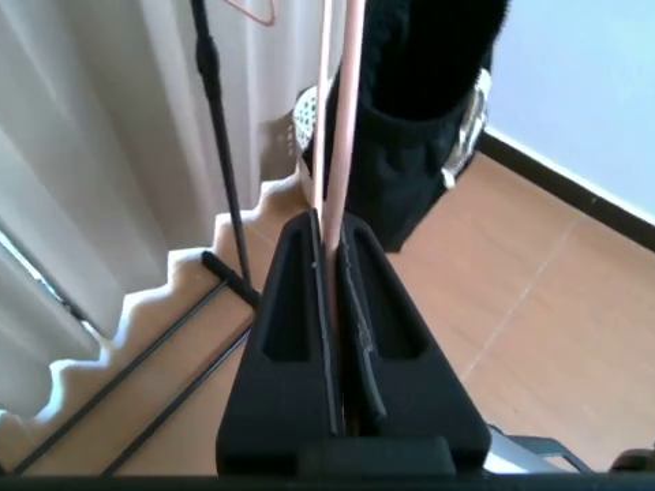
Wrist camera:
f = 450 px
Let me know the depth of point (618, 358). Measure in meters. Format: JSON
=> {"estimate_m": 1.31}
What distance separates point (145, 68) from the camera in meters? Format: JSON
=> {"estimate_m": 0.84}
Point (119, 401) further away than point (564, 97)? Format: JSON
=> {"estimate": false}
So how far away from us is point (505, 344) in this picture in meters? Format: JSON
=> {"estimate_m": 1.30}
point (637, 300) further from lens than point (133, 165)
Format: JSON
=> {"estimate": true}
